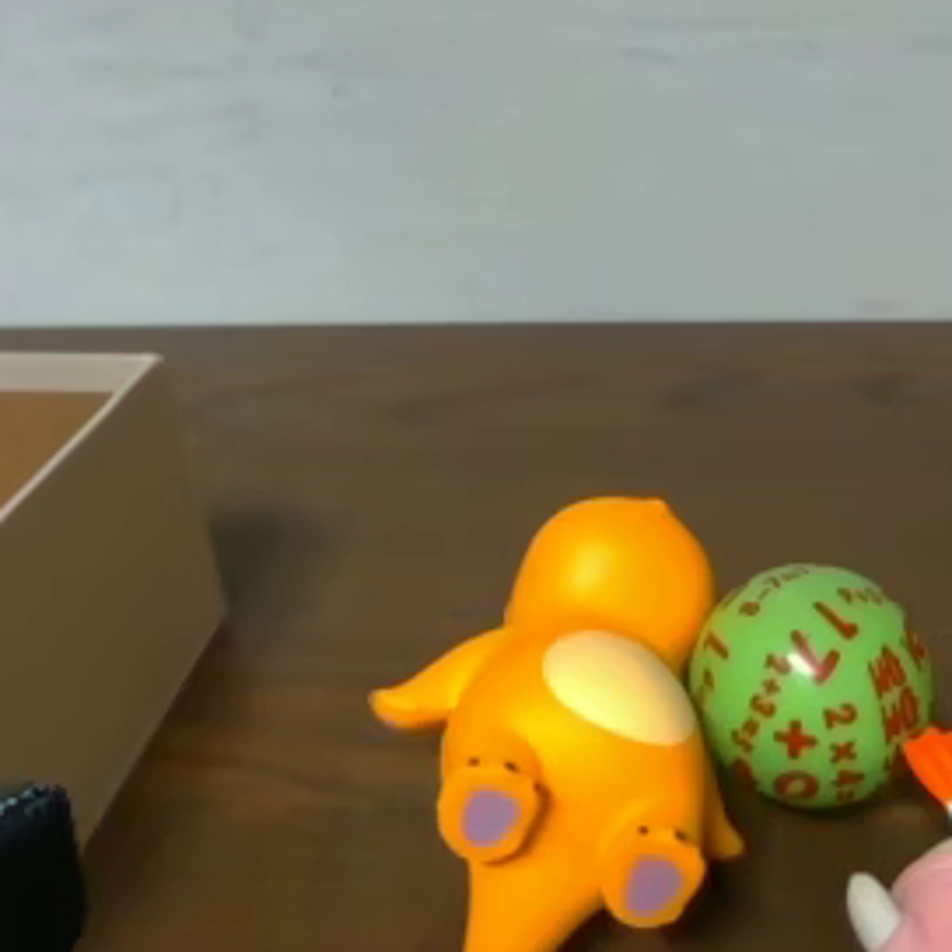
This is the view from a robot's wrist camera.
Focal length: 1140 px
Operator: How far off is the green ball from whoever took this picture? (Unit: millimetres) Number only.
Robot: 281
Operator: Determine the physical width of the green ball. (Unit: millimetres) Number only.
Robot: 57
Operator: camera to the orange plush distance pls
(Unit: millimetres) Number only.
Robot: 244
